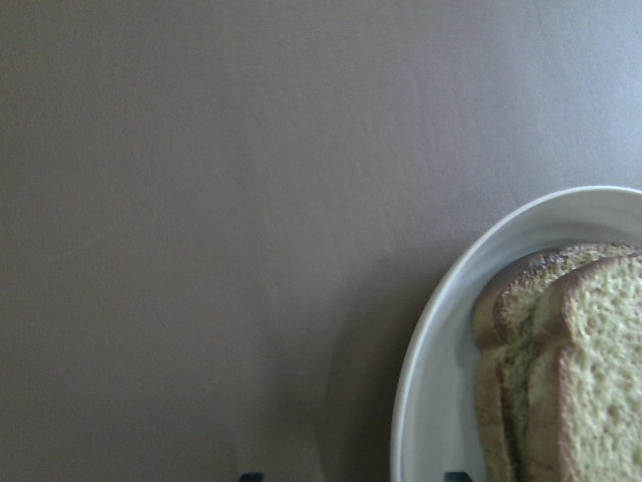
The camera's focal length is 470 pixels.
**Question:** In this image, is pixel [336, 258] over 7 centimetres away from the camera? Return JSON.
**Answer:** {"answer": true}

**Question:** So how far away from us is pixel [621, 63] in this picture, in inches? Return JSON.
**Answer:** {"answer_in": 9.3}

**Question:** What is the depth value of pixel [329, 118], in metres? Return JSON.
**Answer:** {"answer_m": 0.186}

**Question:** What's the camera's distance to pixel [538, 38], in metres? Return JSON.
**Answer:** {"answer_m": 0.223}

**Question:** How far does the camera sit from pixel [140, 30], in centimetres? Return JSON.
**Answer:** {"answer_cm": 17.0}

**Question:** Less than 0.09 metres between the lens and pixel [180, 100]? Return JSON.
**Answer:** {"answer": false}

